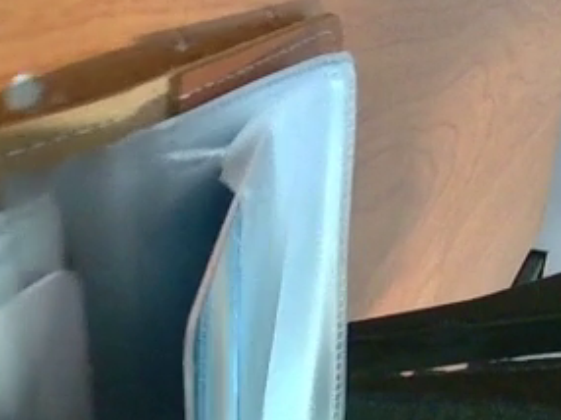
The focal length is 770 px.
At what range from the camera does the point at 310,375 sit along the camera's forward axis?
5.31 inches

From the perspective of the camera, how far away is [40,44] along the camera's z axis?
7.7 cm

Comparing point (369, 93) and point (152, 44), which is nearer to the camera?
point (152, 44)

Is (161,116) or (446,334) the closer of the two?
(161,116)

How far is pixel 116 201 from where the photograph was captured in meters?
0.09

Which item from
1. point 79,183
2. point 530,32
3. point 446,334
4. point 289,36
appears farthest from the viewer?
point 530,32

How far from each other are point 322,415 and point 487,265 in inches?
11.11

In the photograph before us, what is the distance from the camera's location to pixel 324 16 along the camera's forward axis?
0.469ft

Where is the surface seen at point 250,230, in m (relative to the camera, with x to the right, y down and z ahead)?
(-0.004, 0.003, 0.109)

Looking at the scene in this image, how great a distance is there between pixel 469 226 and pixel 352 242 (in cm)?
15.7

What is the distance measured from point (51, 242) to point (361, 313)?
0.14m

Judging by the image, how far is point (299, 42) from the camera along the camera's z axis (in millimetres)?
132

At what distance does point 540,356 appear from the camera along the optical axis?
0.16 metres

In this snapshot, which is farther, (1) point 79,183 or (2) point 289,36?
(2) point 289,36

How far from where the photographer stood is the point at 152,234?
9.1 cm

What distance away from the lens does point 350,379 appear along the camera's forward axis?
5.93 inches

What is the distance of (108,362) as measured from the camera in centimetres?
8.7

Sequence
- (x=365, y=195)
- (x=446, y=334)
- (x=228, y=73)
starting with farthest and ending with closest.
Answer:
1. (x=365, y=195)
2. (x=446, y=334)
3. (x=228, y=73)

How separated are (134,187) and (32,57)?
1.9cm

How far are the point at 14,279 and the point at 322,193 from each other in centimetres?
6.4

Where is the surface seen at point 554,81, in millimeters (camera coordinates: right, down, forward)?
(165, -78, 488)

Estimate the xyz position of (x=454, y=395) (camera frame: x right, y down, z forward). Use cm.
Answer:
(3.1, 3.3, 14.1)
